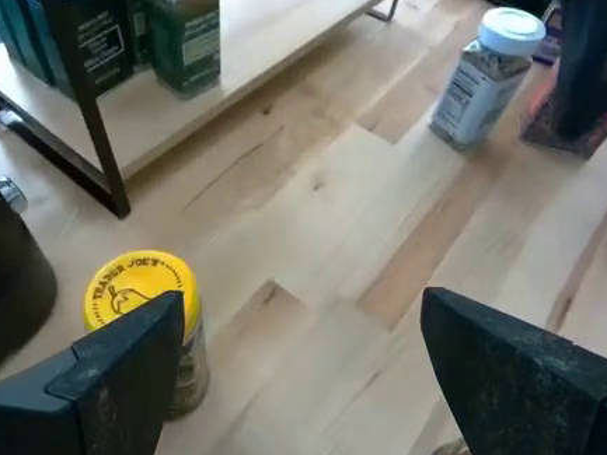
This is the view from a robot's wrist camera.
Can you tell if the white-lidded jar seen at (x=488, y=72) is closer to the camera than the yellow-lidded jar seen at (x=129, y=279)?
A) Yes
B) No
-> B
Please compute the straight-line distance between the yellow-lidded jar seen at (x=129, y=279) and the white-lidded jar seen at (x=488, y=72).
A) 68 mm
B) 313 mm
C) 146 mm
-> B
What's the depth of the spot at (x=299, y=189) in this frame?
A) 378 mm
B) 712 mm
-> A
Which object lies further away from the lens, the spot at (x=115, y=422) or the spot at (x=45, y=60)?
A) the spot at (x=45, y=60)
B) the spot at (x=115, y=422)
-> A
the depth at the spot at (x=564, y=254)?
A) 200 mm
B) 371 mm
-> B
